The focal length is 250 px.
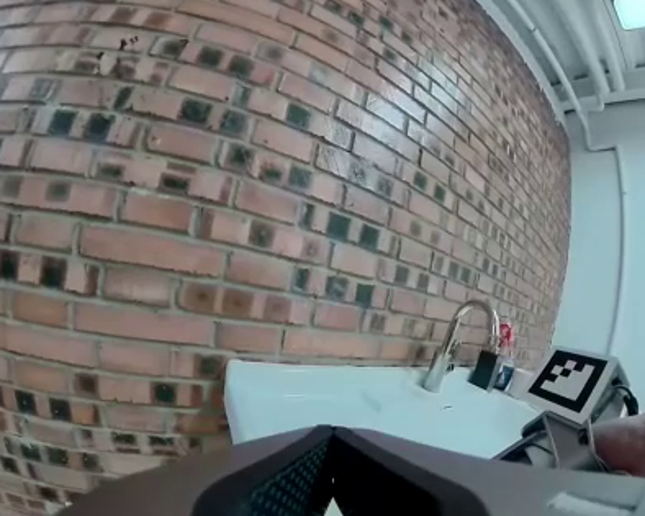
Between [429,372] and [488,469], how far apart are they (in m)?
0.596

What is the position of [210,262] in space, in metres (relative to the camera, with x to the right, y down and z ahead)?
(-0.185, 0.004, 0.392)

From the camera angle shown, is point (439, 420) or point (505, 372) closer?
point (439, 420)

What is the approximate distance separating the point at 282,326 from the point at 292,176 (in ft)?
0.916

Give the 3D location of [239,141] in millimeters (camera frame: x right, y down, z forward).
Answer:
(-142, -204, 412)

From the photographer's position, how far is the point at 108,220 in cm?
32.3

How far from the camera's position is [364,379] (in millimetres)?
495

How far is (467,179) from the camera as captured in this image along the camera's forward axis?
2.243 ft

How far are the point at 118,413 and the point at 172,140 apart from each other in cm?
47.6

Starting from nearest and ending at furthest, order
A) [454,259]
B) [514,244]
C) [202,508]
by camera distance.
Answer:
[202,508], [454,259], [514,244]

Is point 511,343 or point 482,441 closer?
point 482,441

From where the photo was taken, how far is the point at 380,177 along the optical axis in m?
0.540

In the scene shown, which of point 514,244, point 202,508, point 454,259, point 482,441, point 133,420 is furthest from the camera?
point 514,244

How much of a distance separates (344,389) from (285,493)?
0.440 m

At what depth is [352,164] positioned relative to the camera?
508mm

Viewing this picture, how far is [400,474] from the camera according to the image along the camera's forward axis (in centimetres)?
5.5

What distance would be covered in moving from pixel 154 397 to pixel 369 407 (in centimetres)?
40.1

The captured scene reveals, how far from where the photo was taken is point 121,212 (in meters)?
0.332

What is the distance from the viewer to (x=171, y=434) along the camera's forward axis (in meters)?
0.344

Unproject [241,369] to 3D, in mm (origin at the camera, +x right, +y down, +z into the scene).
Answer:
(-144, 191, 390)

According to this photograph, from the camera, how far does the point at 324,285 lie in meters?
0.483

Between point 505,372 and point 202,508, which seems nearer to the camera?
point 202,508

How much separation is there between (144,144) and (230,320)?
325mm
